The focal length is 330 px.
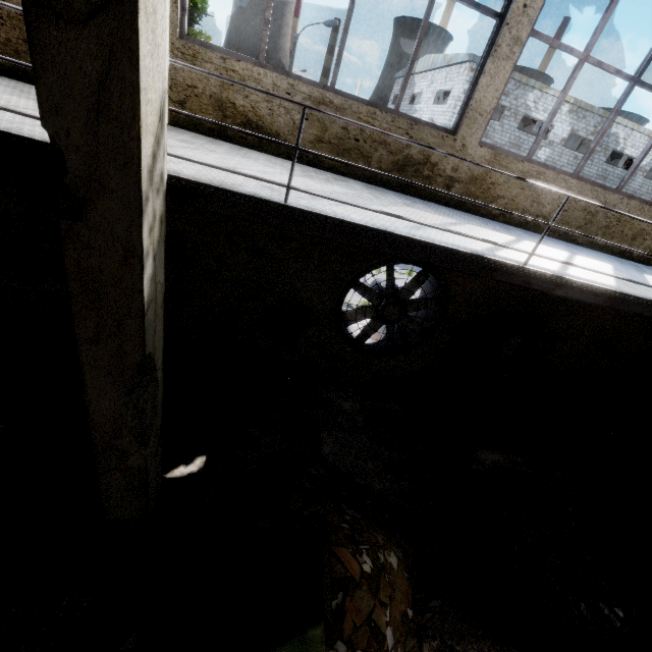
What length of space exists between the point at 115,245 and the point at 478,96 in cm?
487

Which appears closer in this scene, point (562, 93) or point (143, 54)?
point (143, 54)

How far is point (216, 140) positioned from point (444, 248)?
339cm

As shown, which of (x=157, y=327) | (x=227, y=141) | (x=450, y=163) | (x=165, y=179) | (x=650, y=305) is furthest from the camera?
(x=450, y=163)

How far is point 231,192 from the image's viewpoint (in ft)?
8.04

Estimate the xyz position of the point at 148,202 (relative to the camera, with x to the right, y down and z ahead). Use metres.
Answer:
(-1.09, -0.76, 2.00)

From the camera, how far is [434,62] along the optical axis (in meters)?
27.7

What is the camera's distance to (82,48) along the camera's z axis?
1.51m

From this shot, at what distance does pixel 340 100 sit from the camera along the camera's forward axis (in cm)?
427

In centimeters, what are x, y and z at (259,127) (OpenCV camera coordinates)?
(-89, -264, 435)

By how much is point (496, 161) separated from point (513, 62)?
1.16 m

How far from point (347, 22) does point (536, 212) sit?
3970 mm

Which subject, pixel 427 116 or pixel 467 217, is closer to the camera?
pixel 467 217

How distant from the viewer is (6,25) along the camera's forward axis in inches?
141

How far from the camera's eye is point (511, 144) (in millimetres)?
25797

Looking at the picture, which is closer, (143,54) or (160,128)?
(143,54)

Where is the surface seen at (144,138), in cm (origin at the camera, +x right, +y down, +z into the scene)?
(-99, -102, 177)

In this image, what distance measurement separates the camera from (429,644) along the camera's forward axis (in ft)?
12.6

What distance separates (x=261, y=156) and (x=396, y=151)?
194 cm

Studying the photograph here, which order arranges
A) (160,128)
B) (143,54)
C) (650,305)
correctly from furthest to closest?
1. (650,305)
2. (160,128)
3. (143,54)

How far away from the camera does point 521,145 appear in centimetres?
2591

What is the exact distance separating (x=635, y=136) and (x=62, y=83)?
38875 millimetres

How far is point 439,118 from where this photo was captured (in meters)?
25.7
